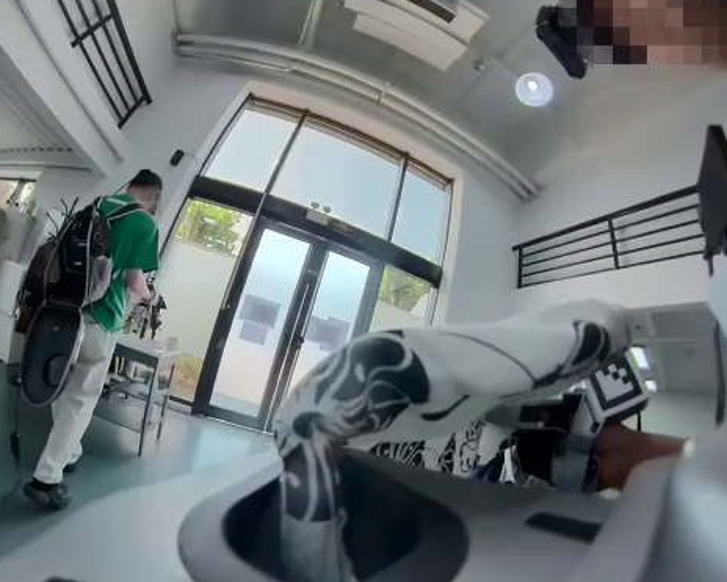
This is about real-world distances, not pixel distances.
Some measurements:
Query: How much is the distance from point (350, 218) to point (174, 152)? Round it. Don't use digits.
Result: Two hundred thirty centimetres
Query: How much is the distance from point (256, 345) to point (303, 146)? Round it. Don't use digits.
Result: Two hundred seventy-seven centimetres
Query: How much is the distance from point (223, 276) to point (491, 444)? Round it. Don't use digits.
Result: Two hundred seventy-three centimetres
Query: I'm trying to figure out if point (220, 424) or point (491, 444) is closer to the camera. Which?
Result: Point (491, 444)
